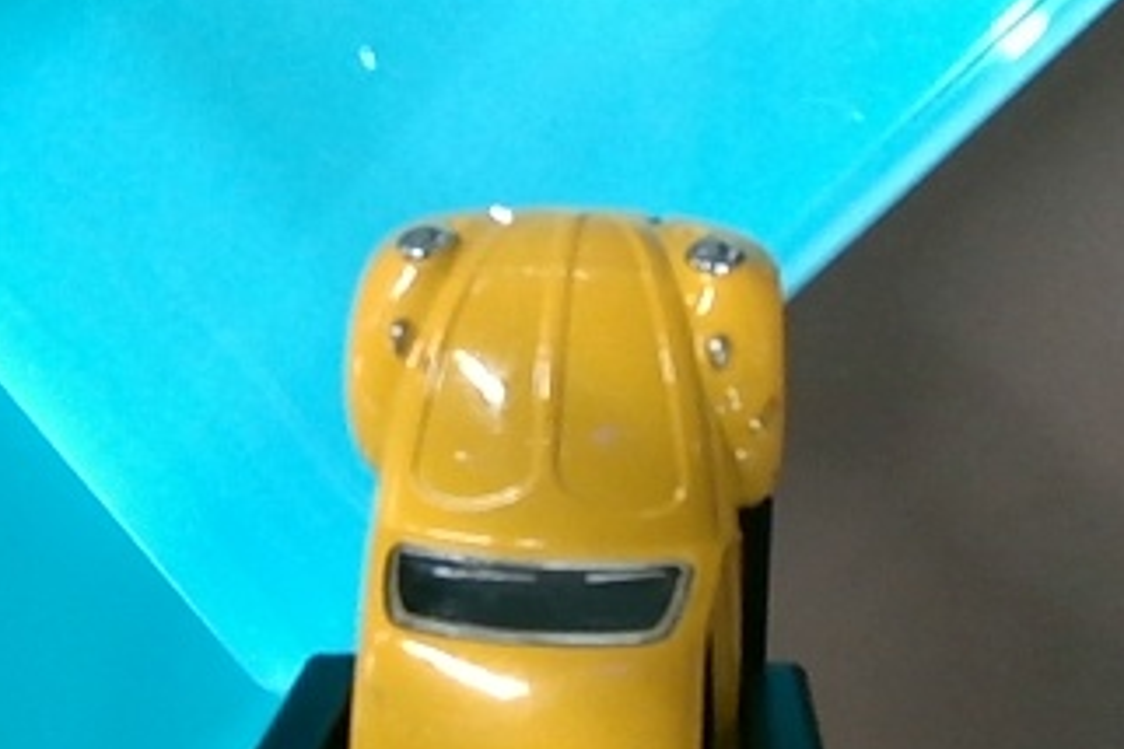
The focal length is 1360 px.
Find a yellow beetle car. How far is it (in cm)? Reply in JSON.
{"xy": [562, 376], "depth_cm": 14.1}
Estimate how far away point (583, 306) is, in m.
0.143
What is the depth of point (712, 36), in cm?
33.6
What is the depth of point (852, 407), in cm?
34.0
